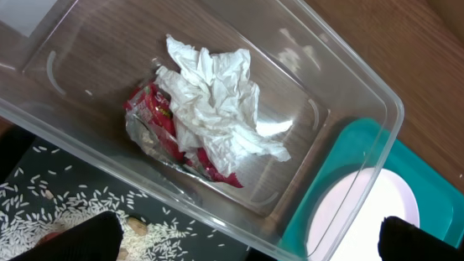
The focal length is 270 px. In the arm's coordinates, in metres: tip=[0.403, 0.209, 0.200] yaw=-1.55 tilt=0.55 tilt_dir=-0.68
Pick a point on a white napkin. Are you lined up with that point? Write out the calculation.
White napkin: at (213, 92)
Going straight down, the gripper lands at: (181, 157)
Error right in the picture ≈ 0.030 m
Error up in the picture ≈ 0.063 m
Picture right, in the arm's axes = (cos(yaw), sin(yaw)) = (cos(-1.55), sin(-1.55)) = (0.021, -1.000)
Picture up, in the arm's axes = (-sin(yaw), cos(yaw)) = (1.000, 0.021)
Move = error right × picture right + error up × picture up = 0.030 × (0.021, -1.000) + 0.063 × (1.000, 0.021) = (0.064, -0.029) m
Goal = tip + move = (0.403, 0.209) + (0.064, -0.029) = (0.467, 0.180) m
Distance to move = √(0.064² + (-0.029)²) = 0.070 m
Lined up (within 0.02 m)? 0.070 ≥ 0.02, so no
